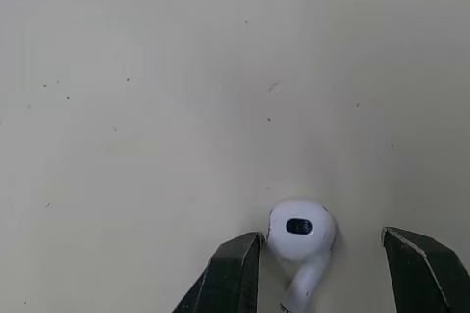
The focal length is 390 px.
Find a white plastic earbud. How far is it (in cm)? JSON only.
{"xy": [302, 227], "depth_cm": 9.4}
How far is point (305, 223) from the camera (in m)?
0.094
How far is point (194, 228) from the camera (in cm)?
10.1
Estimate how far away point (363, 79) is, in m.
0.096
